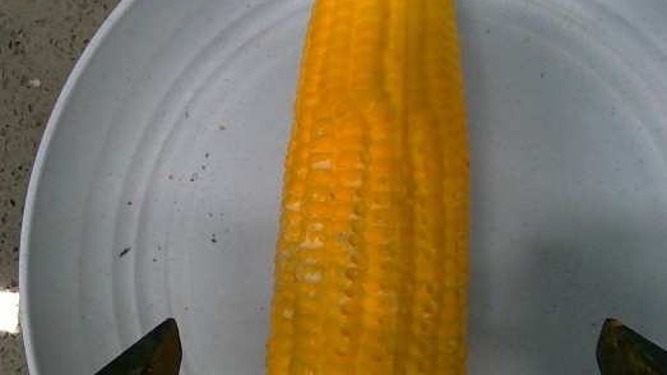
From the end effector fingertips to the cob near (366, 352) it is 1.1 cm.
